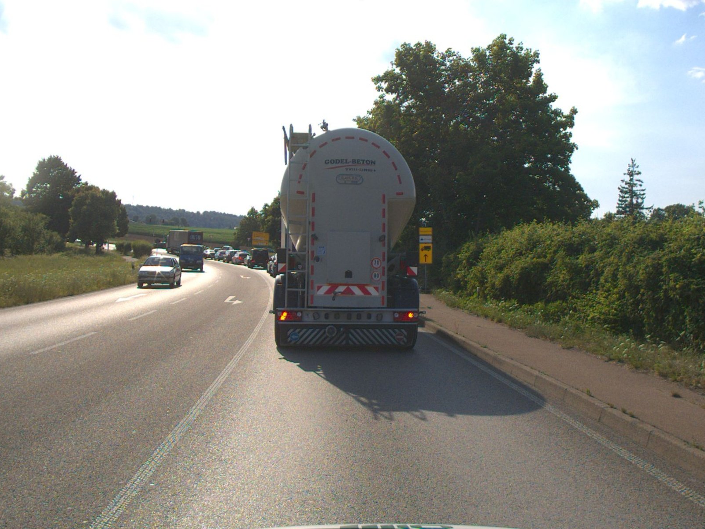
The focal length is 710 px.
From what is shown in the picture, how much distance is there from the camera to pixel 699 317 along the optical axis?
10725 millimetres

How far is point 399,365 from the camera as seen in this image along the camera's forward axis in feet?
36.3

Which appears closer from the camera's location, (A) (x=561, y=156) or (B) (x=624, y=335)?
(B) (x=624, y=335)

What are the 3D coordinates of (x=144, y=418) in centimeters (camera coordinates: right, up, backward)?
(-201, -141, -687)

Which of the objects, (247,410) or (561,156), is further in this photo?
(561,156)

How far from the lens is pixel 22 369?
9.55m

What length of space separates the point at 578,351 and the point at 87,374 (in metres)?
7.52

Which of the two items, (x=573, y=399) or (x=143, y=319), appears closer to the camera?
(x=573, y=399)

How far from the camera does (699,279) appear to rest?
35.7ft

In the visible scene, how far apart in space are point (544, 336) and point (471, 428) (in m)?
7.59

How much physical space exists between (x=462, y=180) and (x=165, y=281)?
14735 millimetres

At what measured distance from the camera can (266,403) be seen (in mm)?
7642

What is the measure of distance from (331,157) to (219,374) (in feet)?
14.7

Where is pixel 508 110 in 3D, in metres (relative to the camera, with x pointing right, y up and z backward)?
(7.44, 7.02, -33.90)

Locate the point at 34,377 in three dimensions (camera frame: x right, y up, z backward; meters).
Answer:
(-3.98, -1.35, -8.95)

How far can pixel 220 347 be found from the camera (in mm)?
12522

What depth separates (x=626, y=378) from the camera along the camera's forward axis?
8909mm

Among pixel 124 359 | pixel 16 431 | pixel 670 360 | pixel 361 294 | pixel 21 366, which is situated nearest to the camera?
pixel 16 431

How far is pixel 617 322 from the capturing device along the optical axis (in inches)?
517

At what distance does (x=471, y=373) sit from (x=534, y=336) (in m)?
4.29

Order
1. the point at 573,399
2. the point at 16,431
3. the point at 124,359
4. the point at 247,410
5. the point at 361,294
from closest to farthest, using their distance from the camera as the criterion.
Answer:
the point at 16,431 → the point at 247,410 → the point at 573,399 → the point at 124,359 → the point at 361,294

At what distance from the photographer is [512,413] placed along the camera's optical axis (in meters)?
7.34

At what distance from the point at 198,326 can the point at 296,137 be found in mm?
5321
